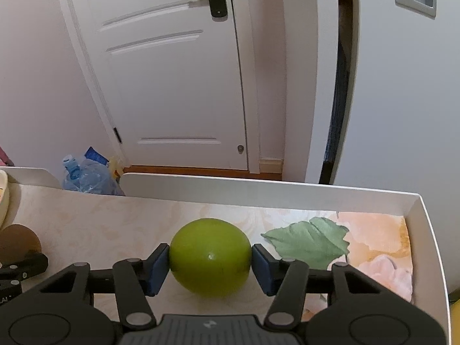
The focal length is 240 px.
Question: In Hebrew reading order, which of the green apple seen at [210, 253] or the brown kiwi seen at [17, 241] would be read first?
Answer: the green apple

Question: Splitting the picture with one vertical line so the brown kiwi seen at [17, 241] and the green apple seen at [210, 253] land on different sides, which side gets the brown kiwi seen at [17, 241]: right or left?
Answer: left

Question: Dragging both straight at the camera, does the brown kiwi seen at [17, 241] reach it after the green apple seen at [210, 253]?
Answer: yes

